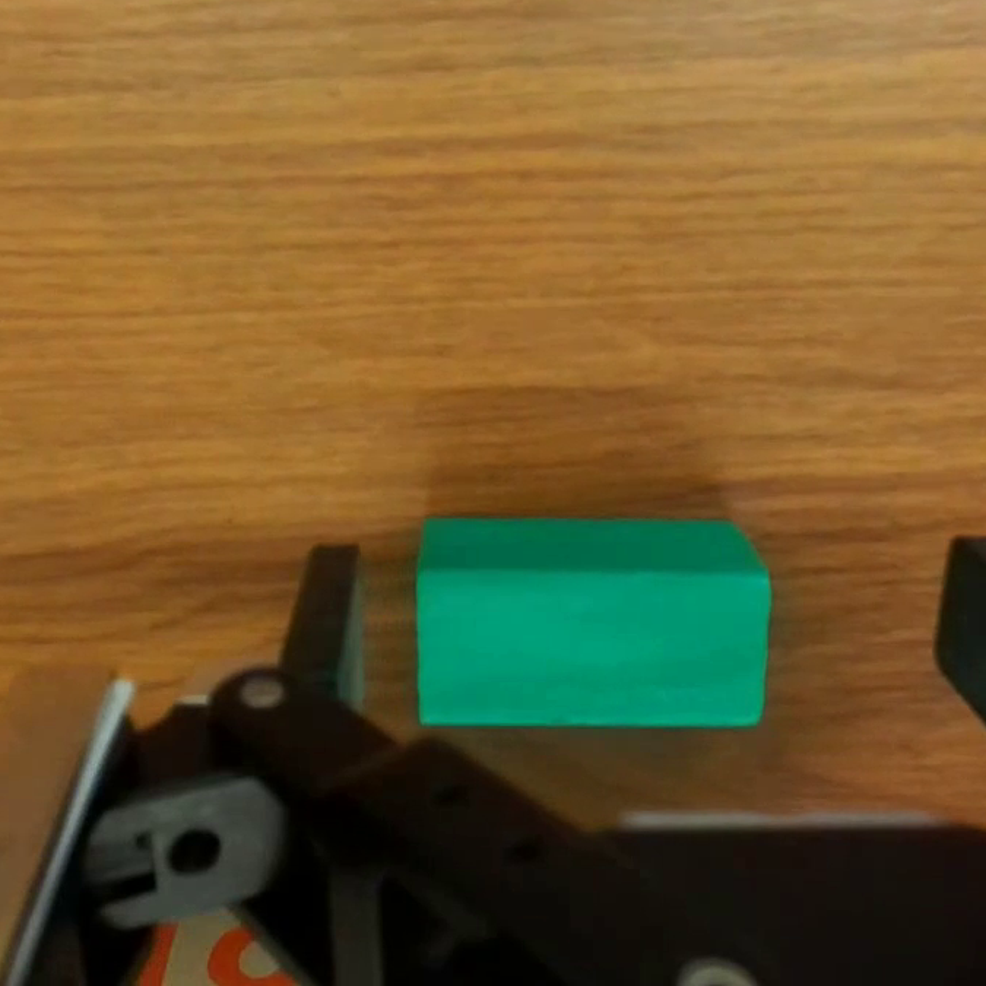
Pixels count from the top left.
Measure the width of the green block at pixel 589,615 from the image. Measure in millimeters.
39 mm
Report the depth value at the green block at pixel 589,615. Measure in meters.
0.185 m
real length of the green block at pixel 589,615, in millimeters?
60 mm
